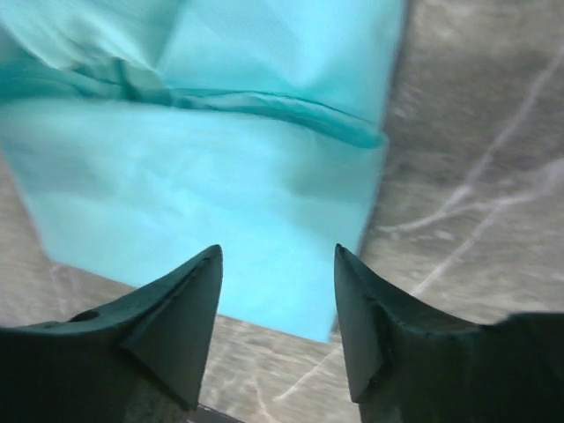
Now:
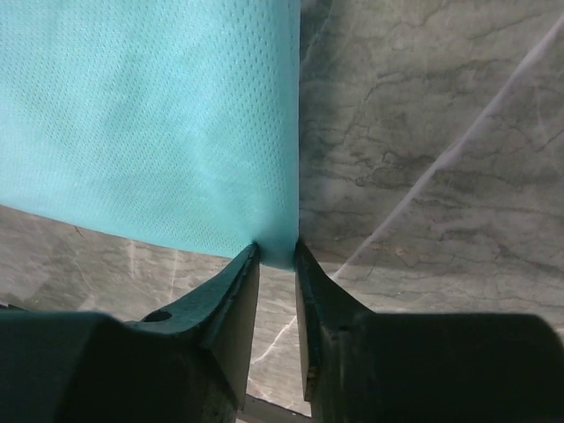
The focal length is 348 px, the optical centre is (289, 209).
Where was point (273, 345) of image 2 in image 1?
[295, 386]
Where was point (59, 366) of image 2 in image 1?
on the gripper
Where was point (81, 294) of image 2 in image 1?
hidden
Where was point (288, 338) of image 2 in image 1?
[308, 382]
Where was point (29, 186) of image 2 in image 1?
hidden
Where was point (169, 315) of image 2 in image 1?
on the gripper
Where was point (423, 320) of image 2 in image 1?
on the gripper
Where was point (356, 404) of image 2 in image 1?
on the gripper
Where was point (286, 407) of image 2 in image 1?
out of view
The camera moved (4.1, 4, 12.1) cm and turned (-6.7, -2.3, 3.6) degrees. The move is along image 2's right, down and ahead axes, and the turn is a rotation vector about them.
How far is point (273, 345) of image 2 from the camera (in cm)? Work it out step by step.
In image 1: (295, 386)
Lens distortion: small
Corrected for the turn = (295, 386) rotated by (6.7, 2.3, -3.6) degrees = (318, 337)
Disparity in x = 318 - 273 = 45 px
Pixels from centre = 318 - 289 = 29 px
Depth = (focal length · move right - pixels from centre · move ahead) / disparity = (348 · 4.1 - 29 · 12.1) / 45 = (1426.8 - 350.9) / 45 = 1075.9 / 45 = 23.9 cm
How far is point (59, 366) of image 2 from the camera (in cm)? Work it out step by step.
In image 1: it moves with the camera, so can't triangulate
Depth by eye ≈ 3.1 cm
